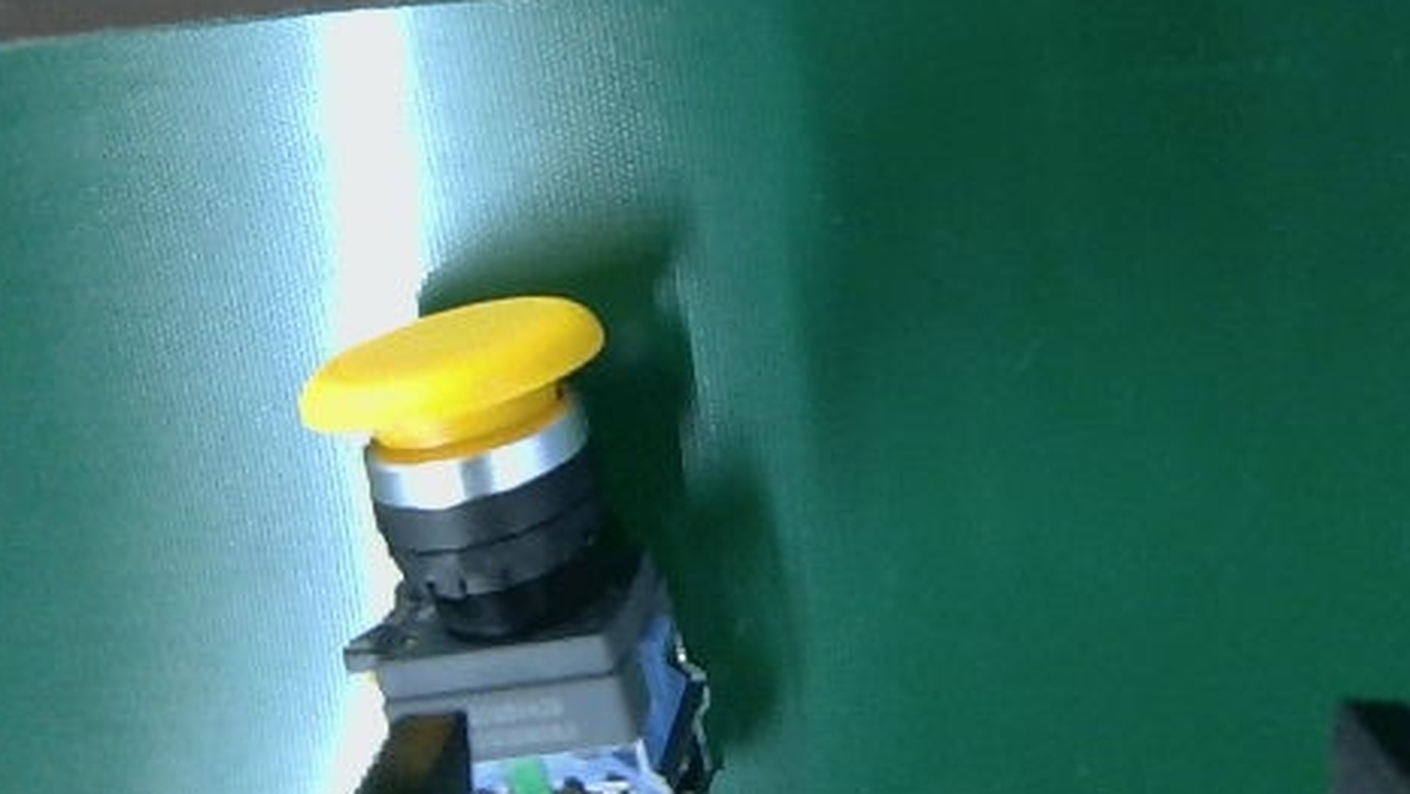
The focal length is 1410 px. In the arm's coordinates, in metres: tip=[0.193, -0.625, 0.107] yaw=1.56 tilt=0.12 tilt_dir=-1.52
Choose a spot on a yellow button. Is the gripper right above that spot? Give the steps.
Yellow button: at (462, 380)
Where the gripper would land: (907, 588)
Gap right in the picture ≈ -0.053 m
Gap up in the picture ≈ 0.038 m
Picture right, in the arm's axes = (cos(yaw), sin(yaw)) = (cos(1.56), sin(1.56)) = (0.011, 1.000)
Picture up, in the arm's axes = (-sin(yaw), cos(yaw)) = (-1.000, 0.011)
Move = gap right × picture right + gap up × picture up = -0.053 × (0.011, 1.000) + 0.038 × (-1.000, 0.011) = (-0.039, -0.053) m
New position = tip + move = (0.193, -0.625) + (-0.039, -0.053) = (0.154, -0.678) m
Length of the move = √((-0.039)² + (-0.053)²) = 0.066 m
Lined up (within 0.02 m)? 0.066 ≥ 0.02, so no
